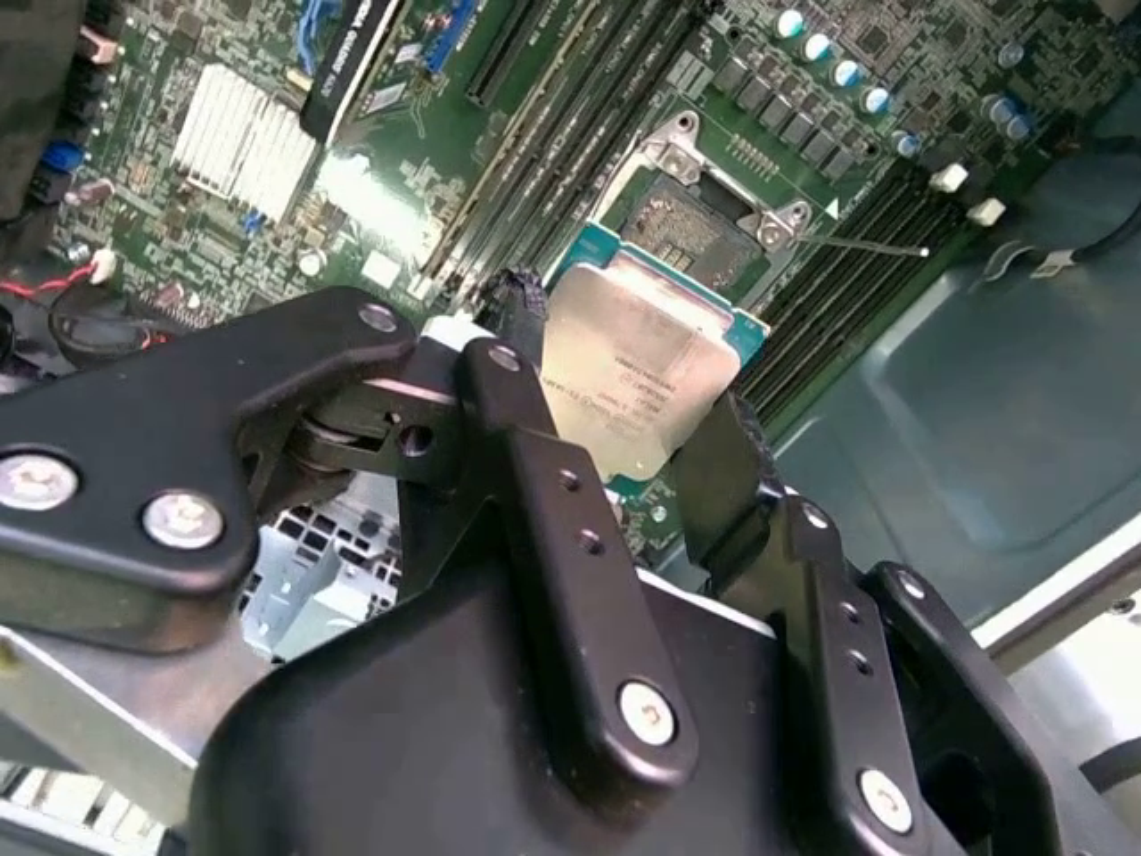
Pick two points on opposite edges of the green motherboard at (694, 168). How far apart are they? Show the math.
True span ~ 37.0 cm
Edge pixels: (82, 168), (1043, 168)
Apparent span = 1043 - 82 = 961 px
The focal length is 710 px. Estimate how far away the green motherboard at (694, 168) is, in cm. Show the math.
Distance = focal length * true span / apparent span = 710 * 37.0 / 961 = 27.3 cm
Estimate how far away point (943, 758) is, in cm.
9.7
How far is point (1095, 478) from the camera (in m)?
0.180
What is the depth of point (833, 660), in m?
0.085
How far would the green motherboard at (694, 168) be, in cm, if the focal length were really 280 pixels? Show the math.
Distance = focal length * true span / apparent span = 280 * 37.0 / 961 = 10.8 cm
